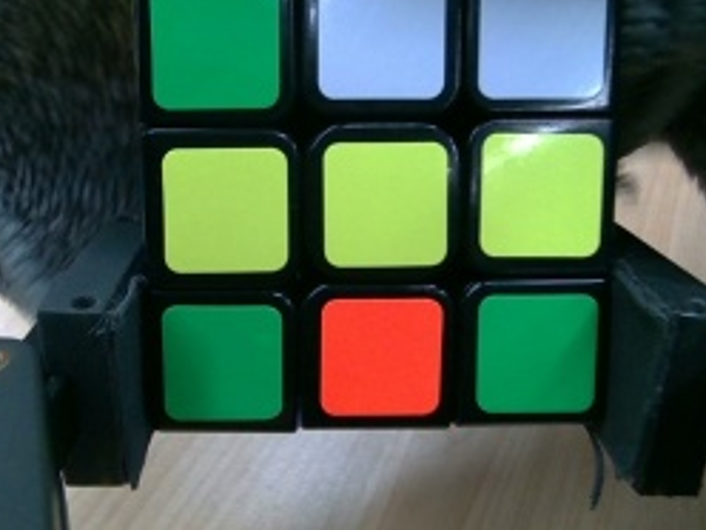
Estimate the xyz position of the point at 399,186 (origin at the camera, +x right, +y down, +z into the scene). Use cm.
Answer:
(0.6, -1.1, 8.4)

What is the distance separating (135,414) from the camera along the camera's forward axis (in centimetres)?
8.2

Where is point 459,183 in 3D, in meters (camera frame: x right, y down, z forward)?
(0.014, -0.011, 0.085)

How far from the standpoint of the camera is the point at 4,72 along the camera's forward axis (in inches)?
3.40

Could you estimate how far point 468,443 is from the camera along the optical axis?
0.199 m

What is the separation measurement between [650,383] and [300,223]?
4.8 centimetres

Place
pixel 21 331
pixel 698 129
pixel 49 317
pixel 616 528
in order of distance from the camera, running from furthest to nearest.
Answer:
pixel 21 331 → pixel 616 528 → pixel 698 129 → pixel 49 317

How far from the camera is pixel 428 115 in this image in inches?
3.28

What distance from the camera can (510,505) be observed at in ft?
0.606

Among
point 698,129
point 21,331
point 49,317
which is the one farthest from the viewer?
point 21,331

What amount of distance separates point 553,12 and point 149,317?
6.8cm

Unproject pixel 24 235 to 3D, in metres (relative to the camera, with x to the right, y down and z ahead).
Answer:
(-0.056, -0.005, 0.101)

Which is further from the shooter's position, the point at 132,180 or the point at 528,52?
the point at 132,180

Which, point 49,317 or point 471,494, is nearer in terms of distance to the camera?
point 49,317

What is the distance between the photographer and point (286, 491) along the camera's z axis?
0.616ft

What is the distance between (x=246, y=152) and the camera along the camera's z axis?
8.1 cm

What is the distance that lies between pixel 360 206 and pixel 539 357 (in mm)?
33

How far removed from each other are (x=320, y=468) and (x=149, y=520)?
0.174 feet

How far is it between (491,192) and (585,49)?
0.022 meters

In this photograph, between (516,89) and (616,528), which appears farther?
(616,528)

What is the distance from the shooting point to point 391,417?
0.090 m

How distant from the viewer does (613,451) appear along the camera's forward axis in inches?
3.51

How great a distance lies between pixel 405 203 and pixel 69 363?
0.048 m
